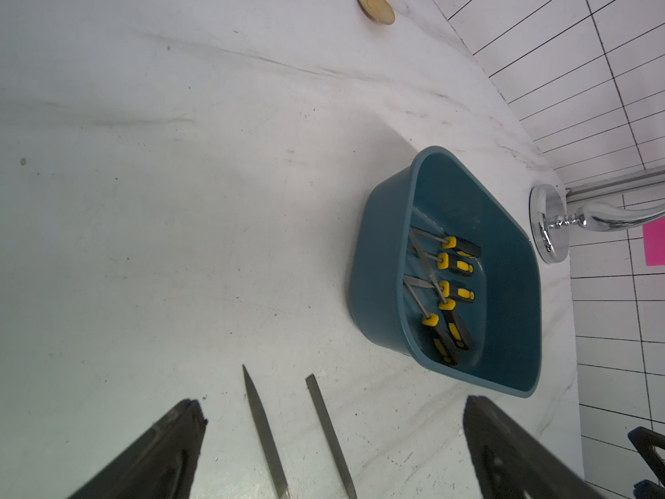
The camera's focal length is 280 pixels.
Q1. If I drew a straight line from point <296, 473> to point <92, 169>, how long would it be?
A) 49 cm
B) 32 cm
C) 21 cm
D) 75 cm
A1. C

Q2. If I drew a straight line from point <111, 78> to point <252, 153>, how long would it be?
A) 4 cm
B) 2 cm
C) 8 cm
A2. C

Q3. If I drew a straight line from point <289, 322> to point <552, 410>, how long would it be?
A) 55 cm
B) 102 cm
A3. A

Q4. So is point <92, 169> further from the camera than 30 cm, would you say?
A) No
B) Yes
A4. A

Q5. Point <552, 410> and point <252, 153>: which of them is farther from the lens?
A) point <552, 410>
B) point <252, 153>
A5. A

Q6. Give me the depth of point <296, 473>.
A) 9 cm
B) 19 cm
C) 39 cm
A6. B

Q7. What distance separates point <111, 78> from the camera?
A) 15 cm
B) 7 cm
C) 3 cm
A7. A

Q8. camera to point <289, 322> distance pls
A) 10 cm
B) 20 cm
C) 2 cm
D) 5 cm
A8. B

